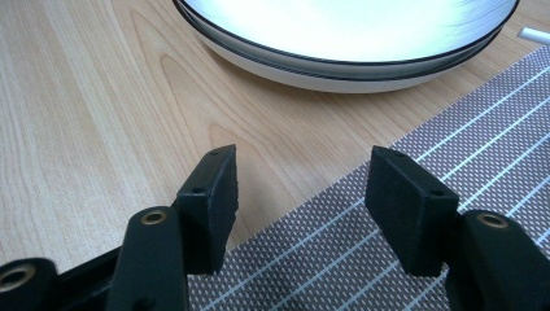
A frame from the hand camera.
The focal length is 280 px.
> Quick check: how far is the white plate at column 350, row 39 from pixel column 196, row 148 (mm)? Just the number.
103
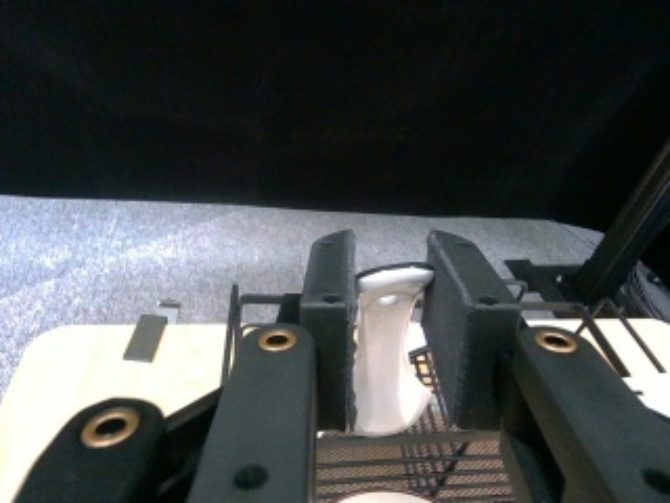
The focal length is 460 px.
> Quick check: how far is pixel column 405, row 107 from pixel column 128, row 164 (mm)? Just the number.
703
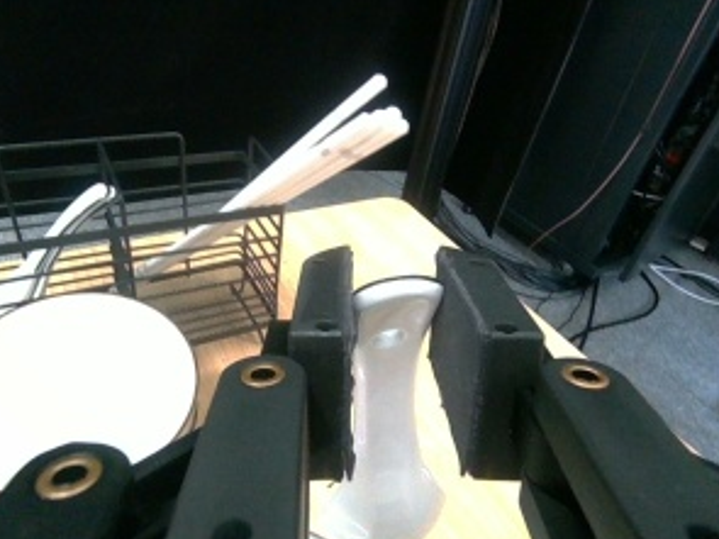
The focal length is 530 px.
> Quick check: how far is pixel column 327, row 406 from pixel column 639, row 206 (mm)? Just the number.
1607
